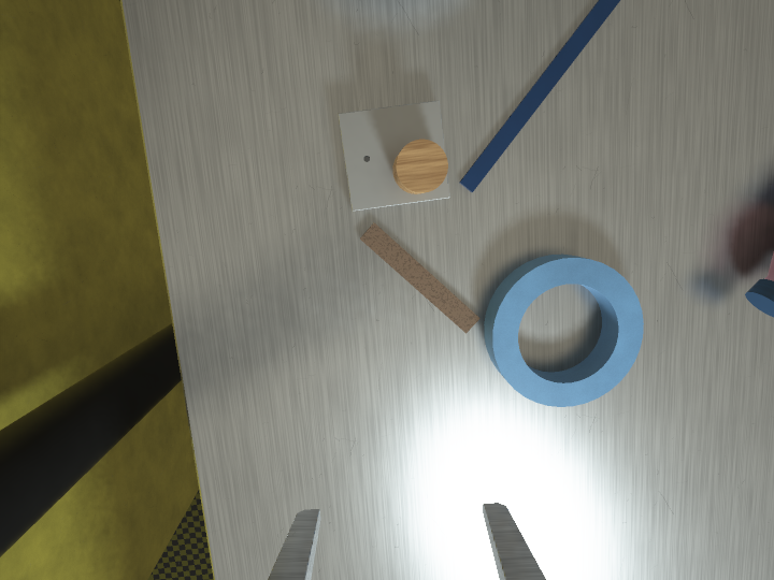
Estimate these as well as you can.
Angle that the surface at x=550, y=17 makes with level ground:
0 deg
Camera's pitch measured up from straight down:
11 deg
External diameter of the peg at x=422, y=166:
33 mm
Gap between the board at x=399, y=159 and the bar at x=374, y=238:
10 mm
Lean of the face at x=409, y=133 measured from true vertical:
90 deg
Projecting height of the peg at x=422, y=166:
32 mm
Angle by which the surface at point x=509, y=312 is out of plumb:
90 deg
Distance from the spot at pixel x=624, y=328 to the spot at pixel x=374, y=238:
196 mm
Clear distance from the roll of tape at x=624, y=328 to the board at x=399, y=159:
76 mm
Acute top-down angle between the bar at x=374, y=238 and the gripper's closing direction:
44 deg
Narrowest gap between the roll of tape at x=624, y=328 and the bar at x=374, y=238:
5 mm
